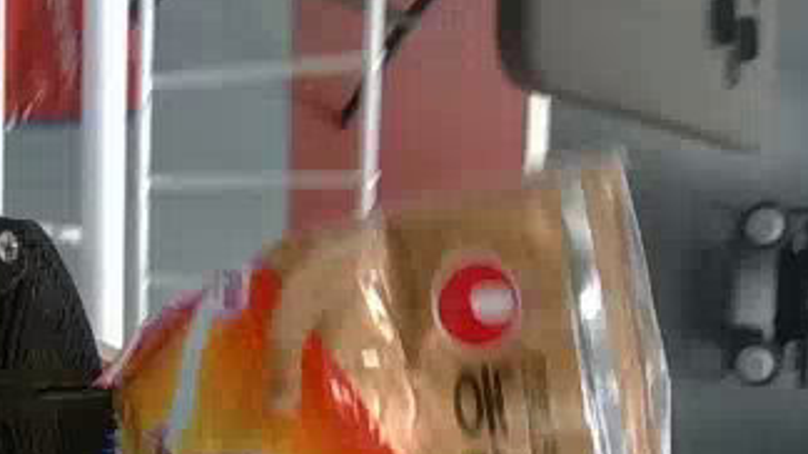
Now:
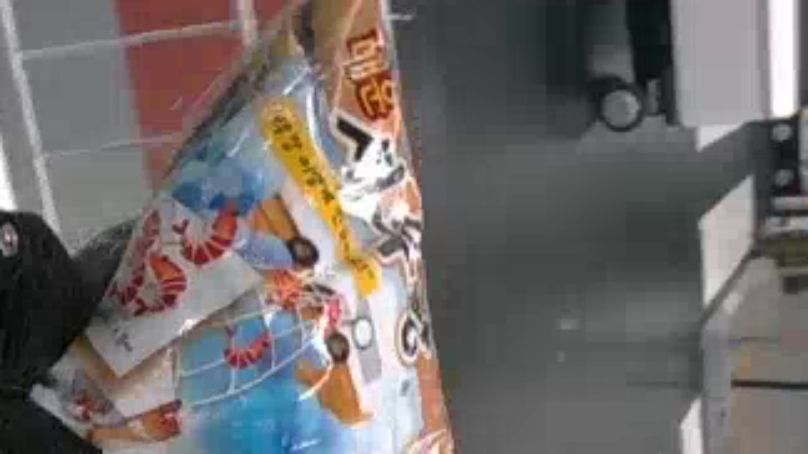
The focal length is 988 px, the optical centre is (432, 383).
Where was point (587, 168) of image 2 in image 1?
[712, 414]
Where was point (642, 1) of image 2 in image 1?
[792, 265]
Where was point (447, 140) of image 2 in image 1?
hidden
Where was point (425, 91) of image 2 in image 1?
hidden
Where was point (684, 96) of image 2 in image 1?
out of view
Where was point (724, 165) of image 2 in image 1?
out of view
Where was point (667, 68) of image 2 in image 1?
out of view
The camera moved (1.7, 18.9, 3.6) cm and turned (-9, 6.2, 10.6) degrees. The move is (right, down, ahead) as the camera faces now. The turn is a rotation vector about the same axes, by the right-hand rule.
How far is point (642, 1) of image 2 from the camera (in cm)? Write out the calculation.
Same point in image 1: (792, 265)
Lens distortion: small
With the camera's turn undone = (792, 265) rotated by (9, -6.2, -10.6) degrees = (644, 55)
Disparity in y = 55 - 1 = 54 px
Pixels from centre = 55 - 383 = -328 px
Depth = (focal length · move down - pixels from centre · move ahead) / disparity = (988 · 18.9 - (-328) · 3.6) / 54 = (18673.2 - (-1180.8)) / 54 = 19854 / 54 = 367.7 cm
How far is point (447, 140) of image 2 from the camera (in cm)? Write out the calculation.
Same point in image 1: hidden, so can't triangulate
Depth ≈ 272.6 cm
